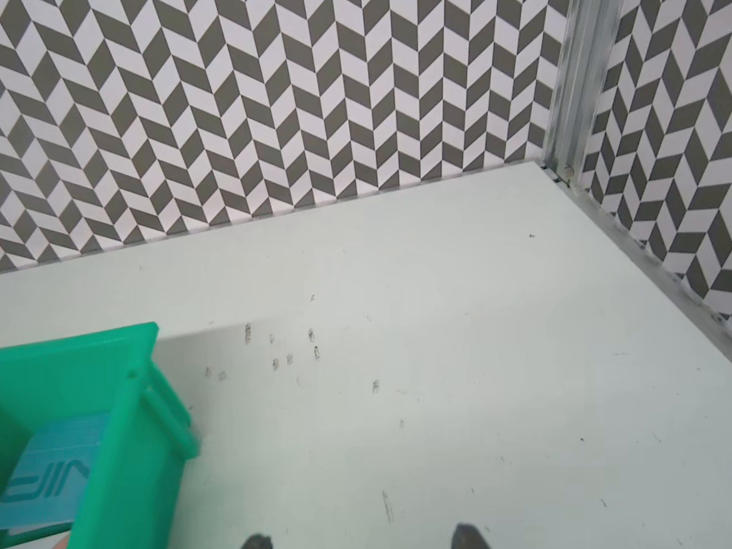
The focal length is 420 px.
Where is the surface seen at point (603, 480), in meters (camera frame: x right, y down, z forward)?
(0.134, 0.111, 0.245)

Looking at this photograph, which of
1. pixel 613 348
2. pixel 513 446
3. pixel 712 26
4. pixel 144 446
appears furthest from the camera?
pixel 712 26

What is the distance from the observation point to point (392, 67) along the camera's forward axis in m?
0.455

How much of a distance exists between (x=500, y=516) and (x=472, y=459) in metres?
0.033

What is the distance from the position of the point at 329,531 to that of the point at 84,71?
0.429 metres

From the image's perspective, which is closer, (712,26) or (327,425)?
(327,425)

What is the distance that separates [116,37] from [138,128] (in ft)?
0.244

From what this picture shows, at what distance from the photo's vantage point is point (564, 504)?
23.5cm

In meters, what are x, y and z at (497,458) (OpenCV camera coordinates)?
(0.078, 0.105, 0.256)

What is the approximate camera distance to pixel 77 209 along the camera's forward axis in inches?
17.52

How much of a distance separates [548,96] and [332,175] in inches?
9.91

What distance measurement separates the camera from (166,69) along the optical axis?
15.85 inches

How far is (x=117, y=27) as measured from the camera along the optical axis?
1.238ft

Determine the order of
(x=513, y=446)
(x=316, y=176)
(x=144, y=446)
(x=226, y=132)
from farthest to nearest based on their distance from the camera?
(x=316, y=176) > (x=226, y=132) > (x=513, y=446) > (x=144, y=446)

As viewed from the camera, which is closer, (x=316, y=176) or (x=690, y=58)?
(x=690, y=58)

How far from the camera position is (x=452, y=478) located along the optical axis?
247mm

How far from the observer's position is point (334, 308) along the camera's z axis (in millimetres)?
363

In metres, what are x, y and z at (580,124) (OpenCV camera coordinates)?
(0.236, -0.153, 0.516)

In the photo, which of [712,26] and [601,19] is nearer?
[712,26]

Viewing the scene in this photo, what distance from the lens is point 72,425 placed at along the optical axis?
0.815 ft

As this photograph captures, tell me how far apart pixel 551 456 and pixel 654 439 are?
0.062m

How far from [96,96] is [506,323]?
1.393 feet

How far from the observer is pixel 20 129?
39.6 centimetres
